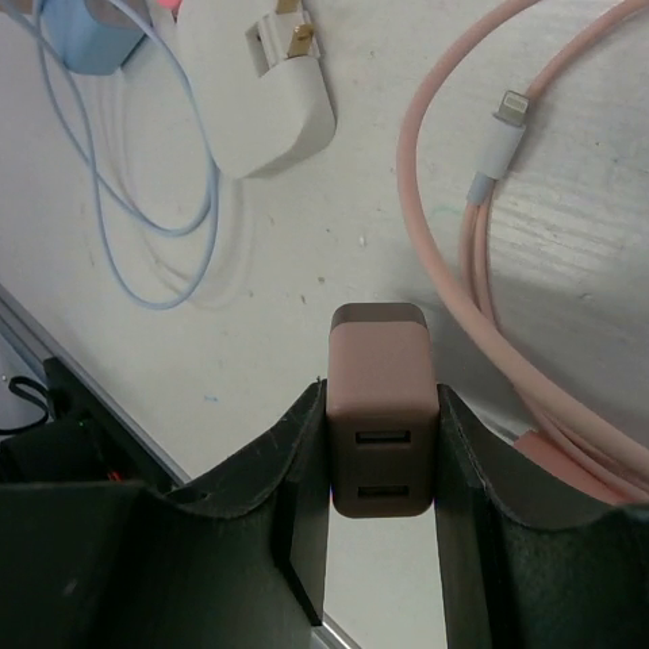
[request] If the robot visits the white three-pin plug first and then the dusty-pink USB charger at pixel (379, 406), which way does it travel between them, left or right?
[reply] Right
[request] The arm nudges the dusty-pink USB charger at pixel (379, 406) directly toward the blue charger at pixel (88, 34). In which image direction does the dusty-pink USB charger at pixel (379, 406) move, right or left?
[reply] Left
[request] Would the centre of the photo get closer to the white connector if the white connector were nudged slightly rightward?
[reply] No
[request] Assuming the lens faces south, is the white three-pin plug east or west of the blue charger at pixel (88, 34)?
[reply] West
[request] In standard image coordinates, is the x value of the white connector greater than half the image width?
[reply] Yes
[request] In a depth image where larger numbers mean farther from the camera, which would have the smaller value, the white connector or the blue charger at pixel (88, 34)?
[reply] The white connector
